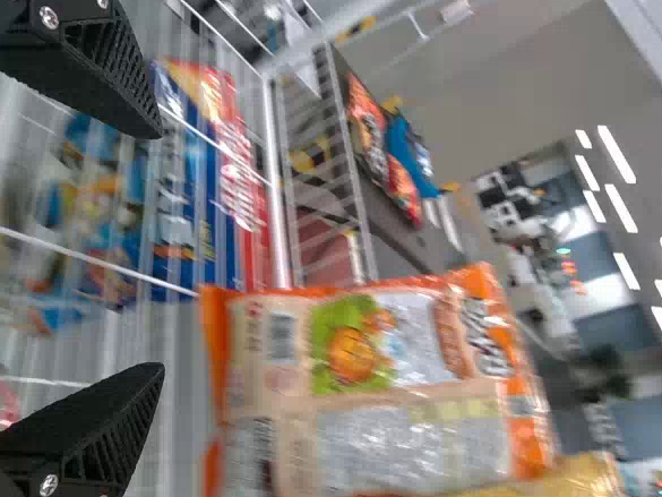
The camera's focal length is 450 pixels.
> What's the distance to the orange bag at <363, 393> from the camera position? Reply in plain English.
The estimated depth of the orange bag at <363, 393> from the camera is 27.1 cm.
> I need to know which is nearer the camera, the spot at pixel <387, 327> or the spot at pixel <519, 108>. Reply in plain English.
When the spot at pixel <387, 327> and the spot at pixel <519, 108> are compared by distance to the camera, the closer is the spot at pixel <387, 327>.
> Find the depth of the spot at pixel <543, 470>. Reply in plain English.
Seen from the camera, the spot at pixel <543, 470> lies at a depth of 25.9 cm.
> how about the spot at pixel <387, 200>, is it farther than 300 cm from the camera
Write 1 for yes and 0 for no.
0
